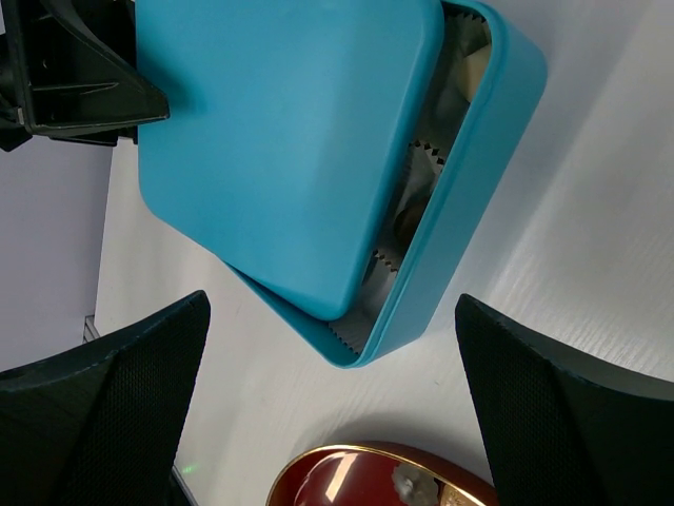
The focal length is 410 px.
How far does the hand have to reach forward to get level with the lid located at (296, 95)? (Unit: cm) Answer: Approximately 10.6 centimetres.
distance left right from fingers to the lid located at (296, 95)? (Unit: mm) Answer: For the lid located at (296, 95): 18 millimetres left.
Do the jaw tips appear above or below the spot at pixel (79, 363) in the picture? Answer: In the picture, the jaw tips are above the spot at pixel (79, 363).
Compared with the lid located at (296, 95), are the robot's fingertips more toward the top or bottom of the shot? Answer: The robot's fingertips are nearer the bottom of the shot than the lid located at (296, 95).
